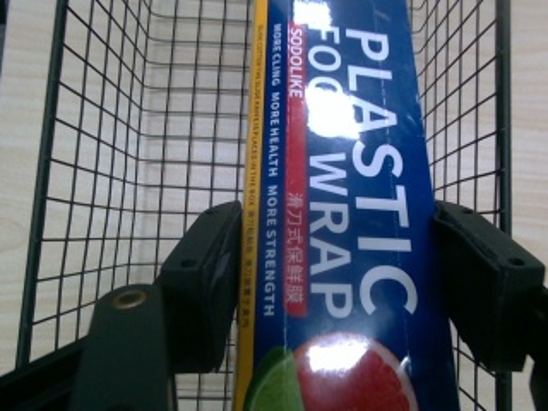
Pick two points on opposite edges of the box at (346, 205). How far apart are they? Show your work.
Physical size ≈ 4.5 cm
Opposite edges: (245, 205), (434, 205)
Apparent size = 434 − 245 = 189 px
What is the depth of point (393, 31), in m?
0.107
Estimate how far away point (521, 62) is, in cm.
20.8
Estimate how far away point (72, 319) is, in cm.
18.3
